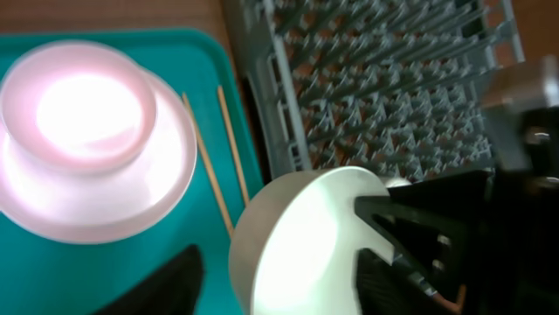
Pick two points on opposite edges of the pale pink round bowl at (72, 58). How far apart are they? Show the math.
Physical size: about 12.6 cm
Edges: (78, 41), (78, 171)
Size in pixels = 171 - 41 = 130 px
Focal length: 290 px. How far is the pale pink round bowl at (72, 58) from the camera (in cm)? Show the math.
Depth = focal length * physical size / size in pixels = 290 * 12.6 / 130 = 28.1 cm
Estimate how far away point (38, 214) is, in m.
0.266
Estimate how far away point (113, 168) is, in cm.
29.8
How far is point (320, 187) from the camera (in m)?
0.199
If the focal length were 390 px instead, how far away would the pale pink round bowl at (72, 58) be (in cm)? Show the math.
Depth = focal length * physical size / size in pixels = 390 * 12.6 / 130 = 37.8 cm
